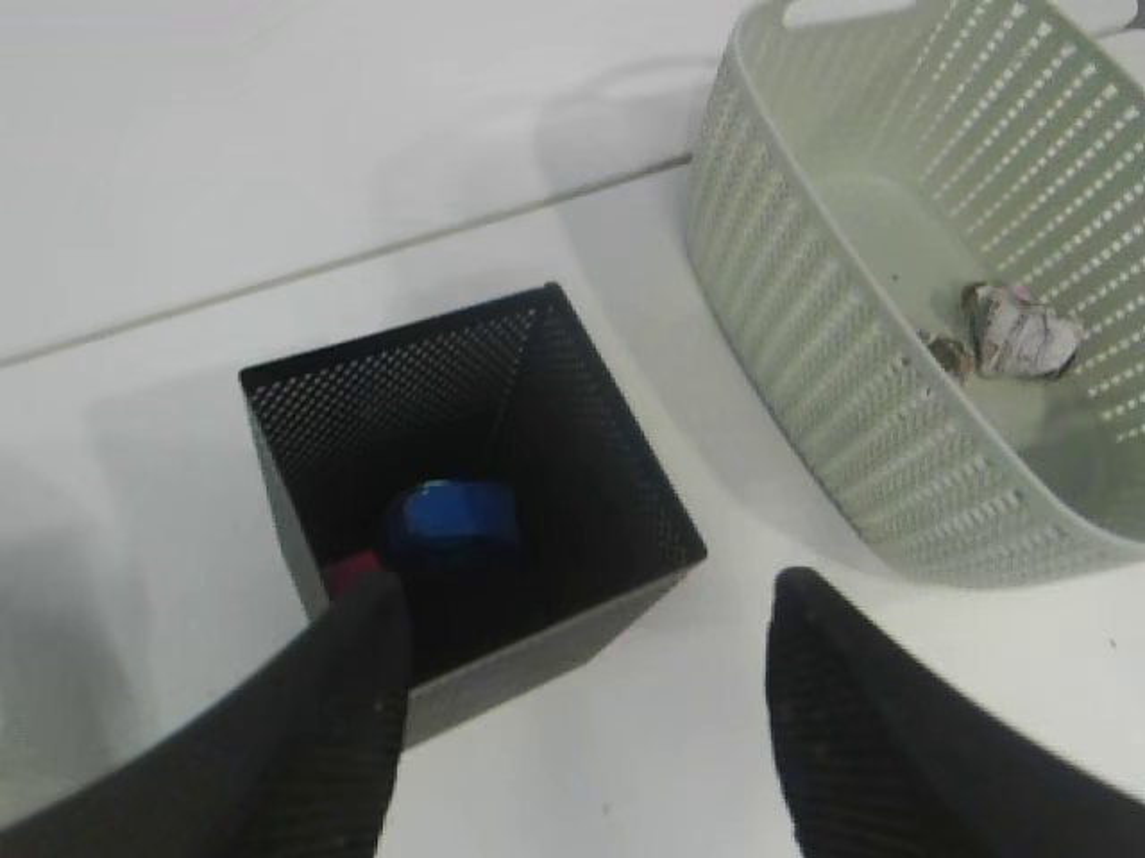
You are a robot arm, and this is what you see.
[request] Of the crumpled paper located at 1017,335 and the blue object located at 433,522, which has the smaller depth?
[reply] blue object
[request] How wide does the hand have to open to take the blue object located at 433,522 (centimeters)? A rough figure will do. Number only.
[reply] 4
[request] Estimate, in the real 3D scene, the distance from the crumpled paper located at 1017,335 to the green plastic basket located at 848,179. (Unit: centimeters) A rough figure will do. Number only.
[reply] 10
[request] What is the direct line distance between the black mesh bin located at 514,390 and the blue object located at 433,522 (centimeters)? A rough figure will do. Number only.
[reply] 4
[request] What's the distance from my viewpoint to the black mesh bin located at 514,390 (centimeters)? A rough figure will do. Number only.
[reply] 23
